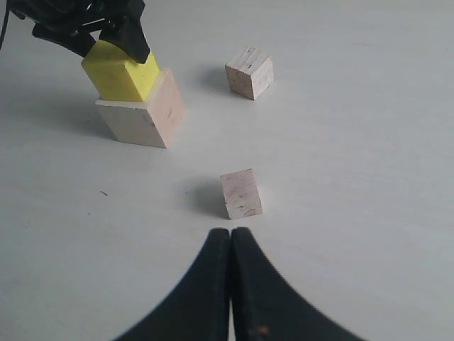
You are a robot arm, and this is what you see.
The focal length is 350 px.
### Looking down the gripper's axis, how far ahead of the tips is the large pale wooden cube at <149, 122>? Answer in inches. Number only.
13.6

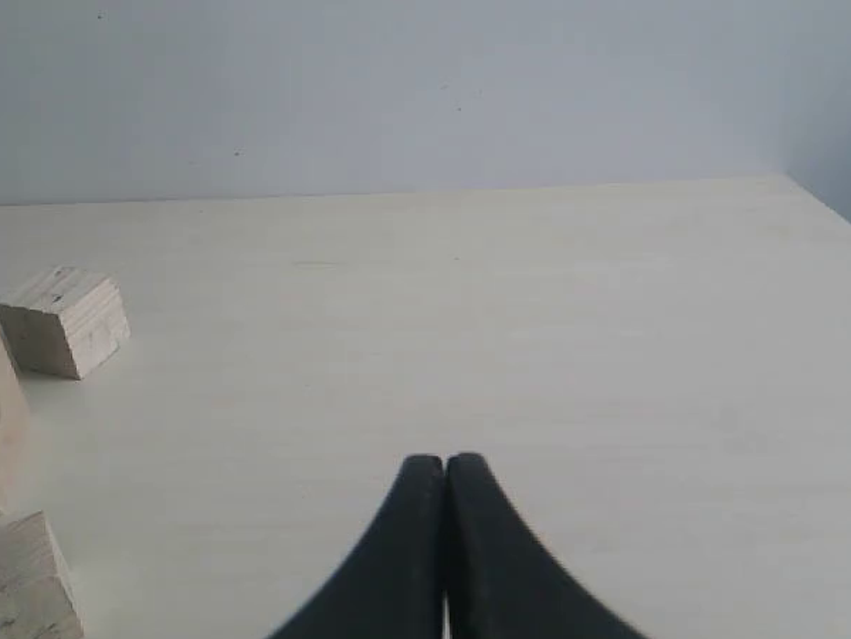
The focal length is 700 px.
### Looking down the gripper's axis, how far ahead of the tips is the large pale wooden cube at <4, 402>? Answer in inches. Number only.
9.4

